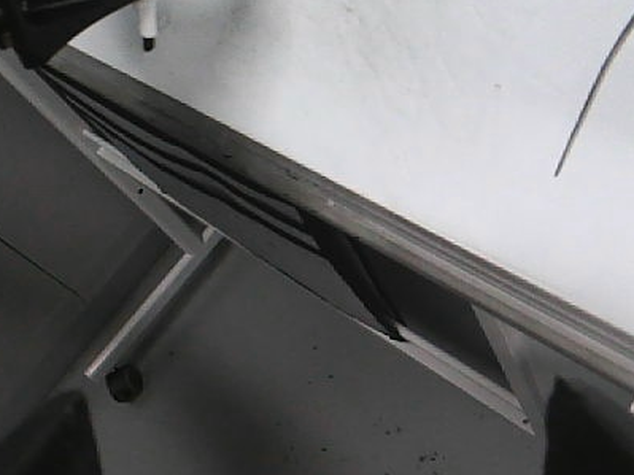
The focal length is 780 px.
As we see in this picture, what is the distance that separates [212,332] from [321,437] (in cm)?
30.2

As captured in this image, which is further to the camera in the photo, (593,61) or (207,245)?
(207,245)

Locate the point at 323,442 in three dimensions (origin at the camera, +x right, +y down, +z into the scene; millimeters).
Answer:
(10, 321, 1222)

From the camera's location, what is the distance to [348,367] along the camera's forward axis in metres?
1.26

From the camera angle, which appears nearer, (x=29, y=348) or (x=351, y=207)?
(x=351, y=207)

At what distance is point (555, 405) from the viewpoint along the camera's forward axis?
0.11 m

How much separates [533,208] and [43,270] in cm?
113.2

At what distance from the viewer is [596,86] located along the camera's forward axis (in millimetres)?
253

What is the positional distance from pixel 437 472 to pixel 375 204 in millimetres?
876

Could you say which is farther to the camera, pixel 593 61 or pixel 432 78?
pixel 432 78

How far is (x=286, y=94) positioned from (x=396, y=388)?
0.92m

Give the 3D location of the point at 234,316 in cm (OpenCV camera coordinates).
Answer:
(-14.9, 14.3, 140.1)

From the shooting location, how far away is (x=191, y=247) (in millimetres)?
1415

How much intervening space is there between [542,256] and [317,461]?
0.99 meters

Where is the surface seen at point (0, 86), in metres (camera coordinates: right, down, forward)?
(-0.433, -0.207, 1.068)

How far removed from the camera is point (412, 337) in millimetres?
737

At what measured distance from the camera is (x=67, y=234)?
1280 mm

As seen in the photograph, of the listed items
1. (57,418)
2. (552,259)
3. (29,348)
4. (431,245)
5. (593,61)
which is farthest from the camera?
(29,348)

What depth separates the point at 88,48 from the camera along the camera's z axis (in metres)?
0.47

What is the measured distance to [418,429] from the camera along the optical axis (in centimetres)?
116.9

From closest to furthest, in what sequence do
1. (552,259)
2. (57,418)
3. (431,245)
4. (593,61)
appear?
(57,418)
(593,61)
(552,259)
(431,245)

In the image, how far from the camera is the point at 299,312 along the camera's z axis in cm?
135.1

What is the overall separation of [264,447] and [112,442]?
30.2cm
